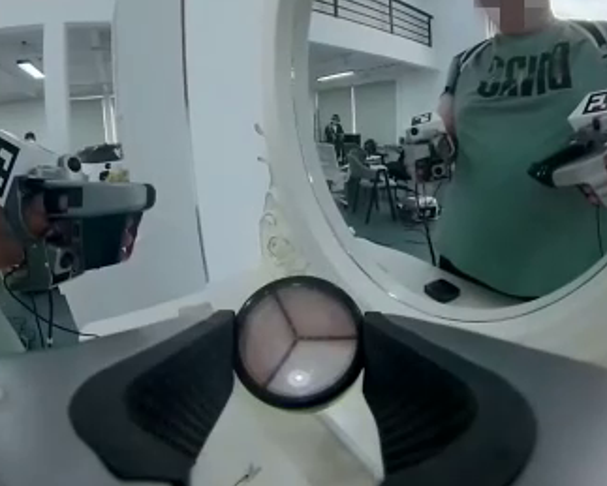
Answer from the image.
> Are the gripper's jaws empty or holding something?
Holding something round
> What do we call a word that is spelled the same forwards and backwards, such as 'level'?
It is called a palindrome.
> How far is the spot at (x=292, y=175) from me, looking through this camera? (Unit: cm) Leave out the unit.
42.9
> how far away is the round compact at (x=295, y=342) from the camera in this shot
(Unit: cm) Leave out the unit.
10.3
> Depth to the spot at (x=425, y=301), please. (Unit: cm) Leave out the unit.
35.1
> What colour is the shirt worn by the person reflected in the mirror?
Green
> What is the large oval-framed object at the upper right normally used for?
Looking at your reflection
